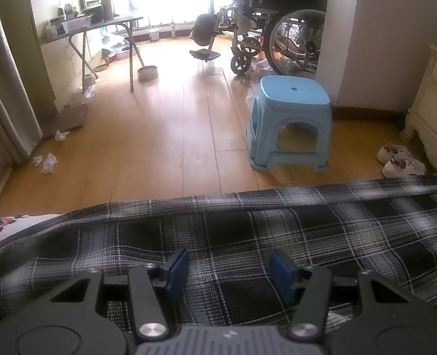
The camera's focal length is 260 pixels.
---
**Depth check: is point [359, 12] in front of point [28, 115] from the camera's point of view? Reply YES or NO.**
YES

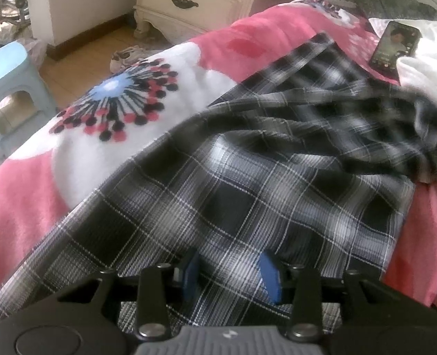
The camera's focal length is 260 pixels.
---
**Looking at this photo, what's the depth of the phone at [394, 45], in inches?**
Somewhere near 14.9 inches.

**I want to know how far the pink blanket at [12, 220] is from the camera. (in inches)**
It's 5.1 inches away.

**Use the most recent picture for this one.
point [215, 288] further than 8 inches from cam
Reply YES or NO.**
NO

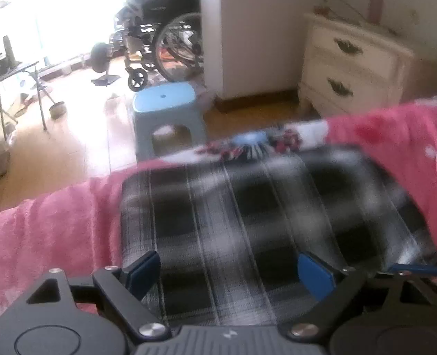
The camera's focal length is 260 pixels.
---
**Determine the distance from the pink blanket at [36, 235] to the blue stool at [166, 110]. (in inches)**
It's about 28.3 inches.

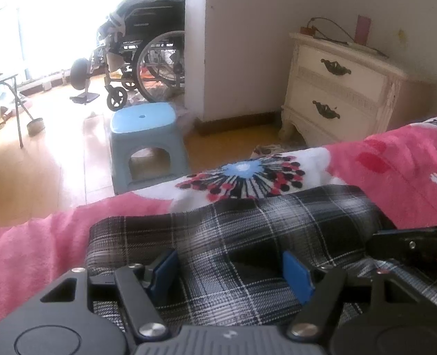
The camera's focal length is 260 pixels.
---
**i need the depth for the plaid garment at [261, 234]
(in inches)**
5.9 inches.

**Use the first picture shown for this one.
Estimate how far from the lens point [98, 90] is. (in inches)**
That's 58.5 inches.

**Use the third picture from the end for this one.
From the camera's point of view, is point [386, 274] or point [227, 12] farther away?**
It's point [227, 12].

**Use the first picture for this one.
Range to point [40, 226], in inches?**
It's about 6.9 inches away.

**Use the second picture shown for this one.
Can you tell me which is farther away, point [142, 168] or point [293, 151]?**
It's point [293, 151].

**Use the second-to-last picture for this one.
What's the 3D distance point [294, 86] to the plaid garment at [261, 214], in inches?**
51.5 inches or so.

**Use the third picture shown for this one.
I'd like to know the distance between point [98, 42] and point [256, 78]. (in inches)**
I'd say 43.1 inches.

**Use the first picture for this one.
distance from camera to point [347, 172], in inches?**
About 35.8 inches.

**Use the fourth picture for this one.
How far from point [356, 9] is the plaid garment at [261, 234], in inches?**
Roughly 53.8 inches in a straight line.

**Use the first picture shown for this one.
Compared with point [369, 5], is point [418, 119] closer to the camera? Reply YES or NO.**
NO

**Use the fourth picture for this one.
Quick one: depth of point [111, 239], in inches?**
5.6 inches from the camera.

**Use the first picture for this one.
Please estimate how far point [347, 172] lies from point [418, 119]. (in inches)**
About 20.9 inches apart.

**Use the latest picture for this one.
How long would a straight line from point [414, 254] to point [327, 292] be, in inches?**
Just about 3.9 inches.

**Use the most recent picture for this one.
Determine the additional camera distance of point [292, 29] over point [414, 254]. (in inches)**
37.1 inches more distance.

